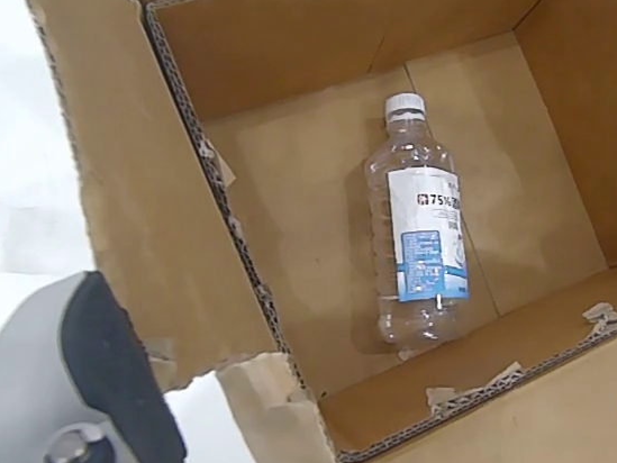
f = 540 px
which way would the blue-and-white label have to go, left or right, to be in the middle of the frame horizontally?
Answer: left
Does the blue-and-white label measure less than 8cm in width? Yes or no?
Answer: yes
